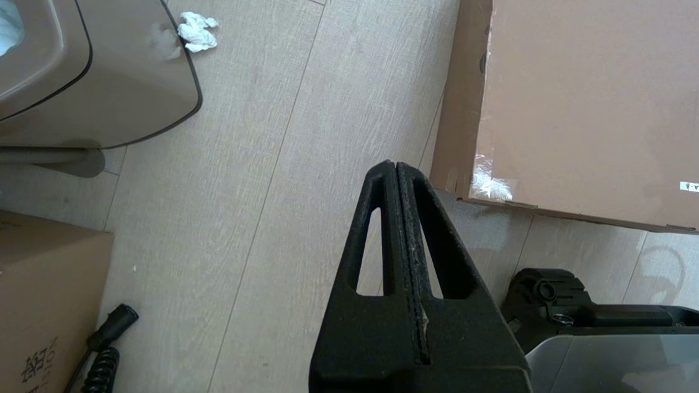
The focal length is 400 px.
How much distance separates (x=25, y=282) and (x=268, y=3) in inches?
17.56

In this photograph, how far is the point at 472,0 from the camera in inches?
19.89

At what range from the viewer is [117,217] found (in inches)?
23.77

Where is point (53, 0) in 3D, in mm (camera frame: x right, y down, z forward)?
(-211, -140, 288)

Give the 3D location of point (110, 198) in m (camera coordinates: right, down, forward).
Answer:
(-0.354, 0.003, 0.600)

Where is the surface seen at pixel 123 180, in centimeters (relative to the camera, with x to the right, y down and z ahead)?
(-33.2, -2.4, 59.5)

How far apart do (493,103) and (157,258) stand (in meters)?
0.521

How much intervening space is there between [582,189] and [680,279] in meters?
0.374

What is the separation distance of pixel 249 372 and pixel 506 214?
0.473 meters

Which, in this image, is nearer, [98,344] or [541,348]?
[541,348]

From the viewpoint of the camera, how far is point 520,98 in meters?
0.450

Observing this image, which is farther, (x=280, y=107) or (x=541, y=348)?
(x=280, y=107)

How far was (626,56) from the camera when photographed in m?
0.458

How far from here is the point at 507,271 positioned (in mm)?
629

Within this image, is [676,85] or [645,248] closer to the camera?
[676,85]

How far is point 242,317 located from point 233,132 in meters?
0.283

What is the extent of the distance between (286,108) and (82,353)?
18.44 inches

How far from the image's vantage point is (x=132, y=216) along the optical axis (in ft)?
1.980

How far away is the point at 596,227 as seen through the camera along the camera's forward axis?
634 millimetres

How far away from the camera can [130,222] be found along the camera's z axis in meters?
0.605

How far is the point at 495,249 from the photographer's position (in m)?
0.623
